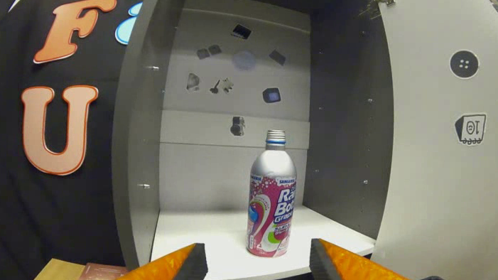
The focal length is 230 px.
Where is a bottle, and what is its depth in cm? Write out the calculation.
Pixel: (273, 172)
Endpoints: (250, 192), (295, 194)
Apparent span = √((295 - 250)² + (194 - 192)²) = 45 px
True span ≈ 6.1 cm
Distance from the camera = focal length × true span / apparent span = 230 × 6.1 / 45 = 31.2 cm
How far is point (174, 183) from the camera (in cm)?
44.6
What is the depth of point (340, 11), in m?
0.420
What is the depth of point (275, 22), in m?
0.518
